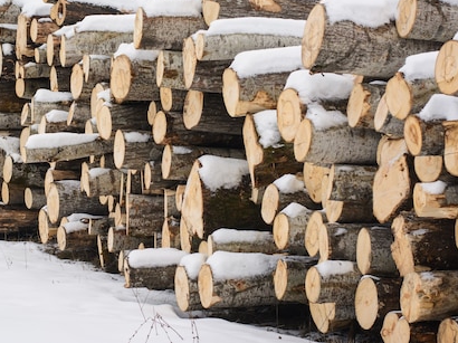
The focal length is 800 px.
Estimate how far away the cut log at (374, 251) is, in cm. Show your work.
Opposite edges: (376, 225), (376, 276)
Real size ≈ 32.2 cm
Apparent size = 276 − 225 = 51 px
Depth = focal length × real size / apparent size = 800 × 32.2 / 51 = 505.1 cm
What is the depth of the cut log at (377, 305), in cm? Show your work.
Opposite edges: (370, 275), (370, 330)
Real size ≈ 34.5 cm
Apparent size = 330 − 275 = 55 px
Depth = focal length × real size / apparent size = 800 × 34.5 / 55 = 501.8 cm
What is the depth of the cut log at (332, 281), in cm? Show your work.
Opposite edges: (305, 278), (360, 278)
Real size ≈ 36.6 cm
Apparent size = 360 − 305 = 55 px
Depth = focal length × real size / apparent size = 800 × 36.6 / 55 = 532.4 cm
